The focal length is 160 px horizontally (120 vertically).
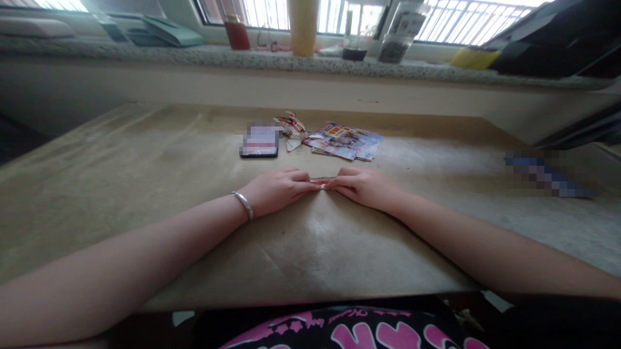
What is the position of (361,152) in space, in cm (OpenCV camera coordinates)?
(11.1, -7.2, 36.9)

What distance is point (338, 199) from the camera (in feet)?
0.903

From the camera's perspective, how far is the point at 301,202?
0.267m

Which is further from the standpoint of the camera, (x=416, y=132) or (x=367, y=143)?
(x=416, y=132)

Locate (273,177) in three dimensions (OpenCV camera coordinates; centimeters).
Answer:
(-6.2, 0.5, 22.7)

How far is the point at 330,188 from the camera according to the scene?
287 millimetres

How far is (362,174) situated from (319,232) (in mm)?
133

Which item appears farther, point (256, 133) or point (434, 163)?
point (256, 133)

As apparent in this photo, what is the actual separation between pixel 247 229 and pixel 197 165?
0.196 metres

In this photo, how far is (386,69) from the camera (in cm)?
39.5

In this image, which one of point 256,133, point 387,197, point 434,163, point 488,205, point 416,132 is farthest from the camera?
point 416,132

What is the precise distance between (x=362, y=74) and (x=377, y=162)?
0.321m

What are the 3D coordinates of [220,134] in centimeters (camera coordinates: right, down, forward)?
(-22.9, -13.2, 37.5)

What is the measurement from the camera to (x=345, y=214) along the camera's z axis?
0.255m

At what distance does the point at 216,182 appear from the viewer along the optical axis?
10.96 inches

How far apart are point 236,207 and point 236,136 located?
0.267 metres

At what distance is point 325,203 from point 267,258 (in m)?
0.130

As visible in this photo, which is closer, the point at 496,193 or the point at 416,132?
the point at 496,193

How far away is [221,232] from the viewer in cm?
19.0

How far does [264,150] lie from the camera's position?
0.335 metres

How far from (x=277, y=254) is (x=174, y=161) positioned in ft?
0.987

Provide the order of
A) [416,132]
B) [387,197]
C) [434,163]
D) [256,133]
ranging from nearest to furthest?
[387,197], [434,163], [256,133], [416,132]

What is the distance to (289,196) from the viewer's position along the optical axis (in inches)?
8.55
